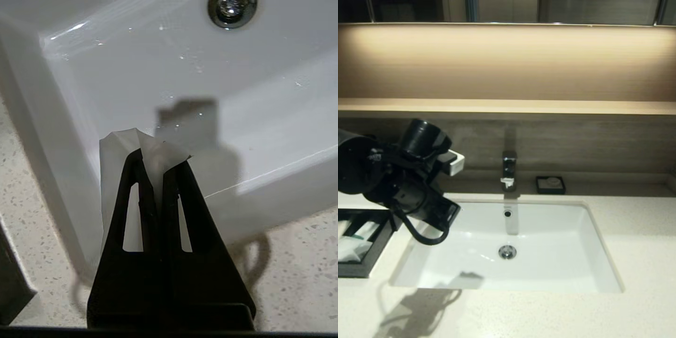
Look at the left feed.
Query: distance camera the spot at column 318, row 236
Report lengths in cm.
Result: I'd estimate 24.7 cm.
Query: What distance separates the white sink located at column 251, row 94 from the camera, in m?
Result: Around 0.386 m.
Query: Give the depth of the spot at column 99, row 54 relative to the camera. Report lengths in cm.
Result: 38.3 cm from the camera.
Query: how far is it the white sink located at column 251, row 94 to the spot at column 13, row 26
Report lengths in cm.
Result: I'd say 28.1 cm.
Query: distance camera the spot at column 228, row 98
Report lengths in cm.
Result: It's about 38.7 cm away.
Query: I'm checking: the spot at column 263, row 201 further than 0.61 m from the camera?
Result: No.
